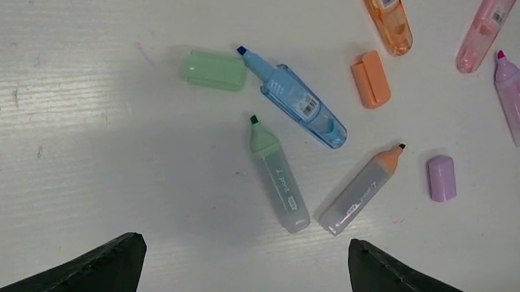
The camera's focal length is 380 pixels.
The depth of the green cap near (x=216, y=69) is 27 centimeters.
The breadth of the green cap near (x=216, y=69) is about 2 centimeters.
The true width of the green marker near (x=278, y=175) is 2 centimeters.
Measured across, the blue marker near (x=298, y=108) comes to 3 centimeters.
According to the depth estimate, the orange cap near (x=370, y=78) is 30 centimeters from the camera.
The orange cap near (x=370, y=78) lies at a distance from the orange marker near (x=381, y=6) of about 6 centimeters.
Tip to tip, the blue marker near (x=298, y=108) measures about 11 centimeters.
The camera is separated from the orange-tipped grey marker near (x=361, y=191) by 33 centimeters.
